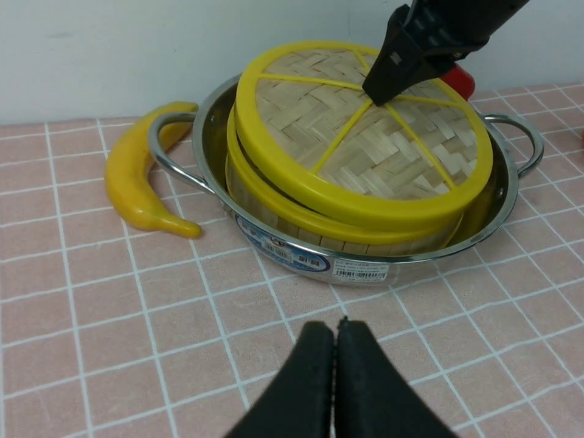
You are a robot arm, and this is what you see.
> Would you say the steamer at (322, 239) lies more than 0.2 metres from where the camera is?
Yep.
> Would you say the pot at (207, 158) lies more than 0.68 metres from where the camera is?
Nope.
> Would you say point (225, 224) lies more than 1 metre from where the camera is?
Nope.
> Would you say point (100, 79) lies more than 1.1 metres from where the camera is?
Nope.
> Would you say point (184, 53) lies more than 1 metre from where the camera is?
Nope.
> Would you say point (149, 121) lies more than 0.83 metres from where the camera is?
Nope.
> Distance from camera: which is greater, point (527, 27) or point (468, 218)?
point (527, 27)
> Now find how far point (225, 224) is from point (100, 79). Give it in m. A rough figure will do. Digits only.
0.19
